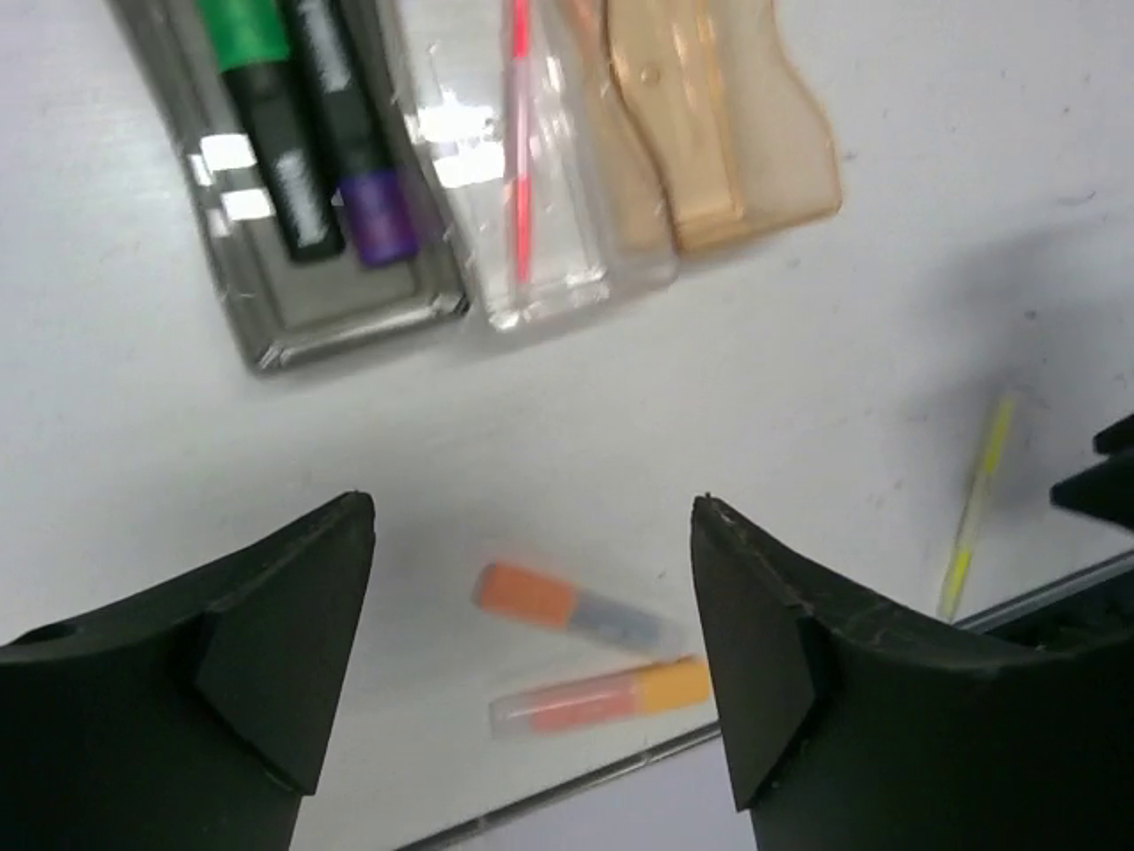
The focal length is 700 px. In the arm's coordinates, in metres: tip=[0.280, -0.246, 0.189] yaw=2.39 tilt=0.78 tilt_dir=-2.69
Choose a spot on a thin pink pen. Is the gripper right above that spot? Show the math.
Thin pink pen: pixel (521, 43)
Spot straight below the gripper: (414, 406)
Gap right in the picture ~ 0.050 m
Gap up in the picture ~ 0.158 m
Picture right, in the arm's axes = (cos(yaw), sin(yaw)) = (cos(2.39), sin(2.39)) = (-0.731, 0.683)
Picture up, in the arm's axes = (-sin(yaw), cos(yaw)) = (-0.683, -0.731)
Move = gap right * picture right + gap up * picture up = 0.050 * (-0.731, 0.683) + 0.158 * (-0.683, -0.731) = (-0.144, -0.081) m
Goal = tip + move = (0.280, -0.246) + (-0.144, -0.081) = (0.136, -0.327) m
Length of the move = sqrt((-0.144)**2 + (-0.081)**2) = 0.165 m
Lined up (within 0.02 m)? 0.165 >= 0.02, so no
